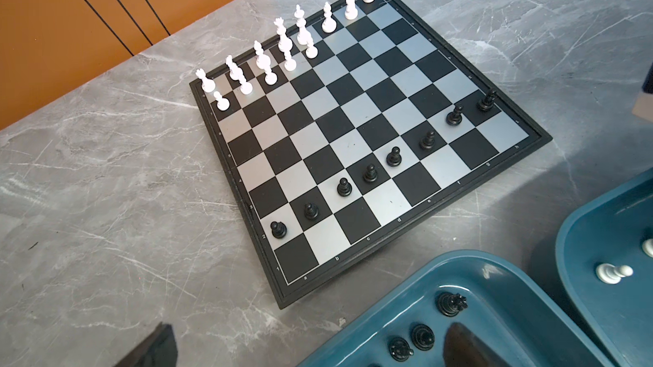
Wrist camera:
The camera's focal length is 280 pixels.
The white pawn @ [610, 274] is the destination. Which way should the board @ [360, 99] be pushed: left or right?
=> right
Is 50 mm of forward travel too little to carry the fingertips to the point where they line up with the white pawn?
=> Yes.
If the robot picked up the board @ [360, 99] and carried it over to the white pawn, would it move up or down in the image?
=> down
